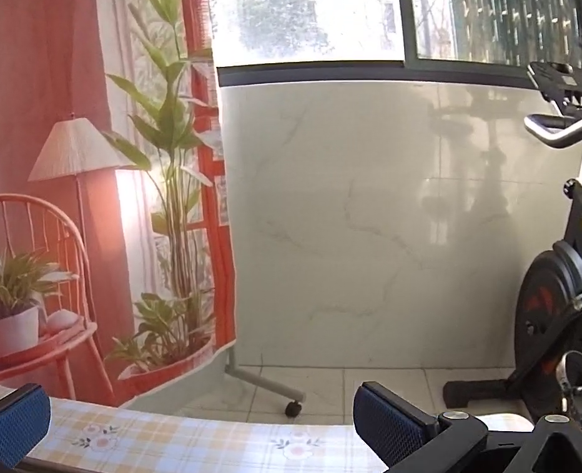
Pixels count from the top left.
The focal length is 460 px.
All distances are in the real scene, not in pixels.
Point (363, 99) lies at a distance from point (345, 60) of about 0.18 m.
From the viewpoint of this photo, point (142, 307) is 1.13 m away.
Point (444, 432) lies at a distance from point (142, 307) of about 1.13 m.
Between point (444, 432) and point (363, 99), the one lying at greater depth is point (363, 99).
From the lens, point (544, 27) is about 1.42 m away.
